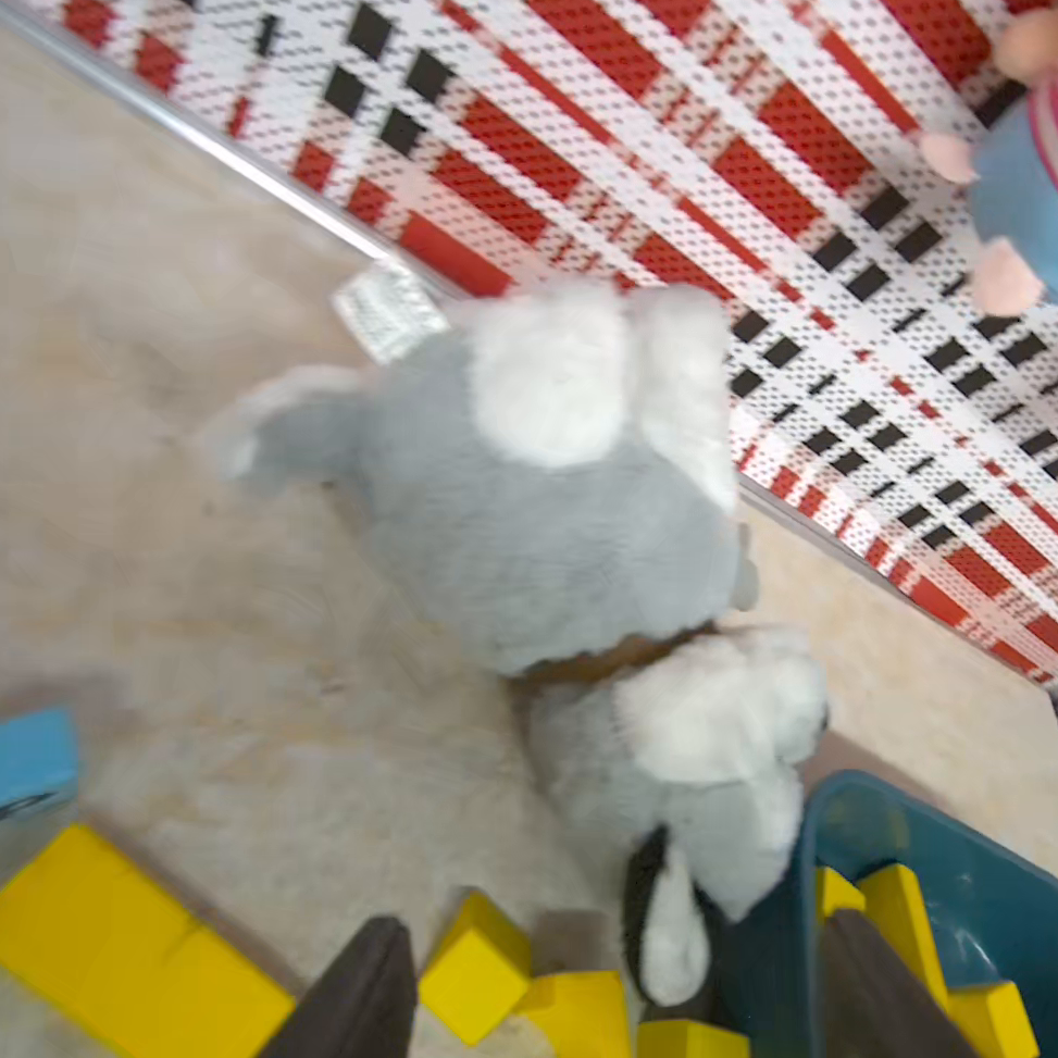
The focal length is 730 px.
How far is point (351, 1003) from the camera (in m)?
0.08
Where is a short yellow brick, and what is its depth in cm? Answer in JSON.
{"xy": [473, 984], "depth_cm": 24.1}
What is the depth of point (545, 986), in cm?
24.6
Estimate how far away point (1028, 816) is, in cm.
55.7
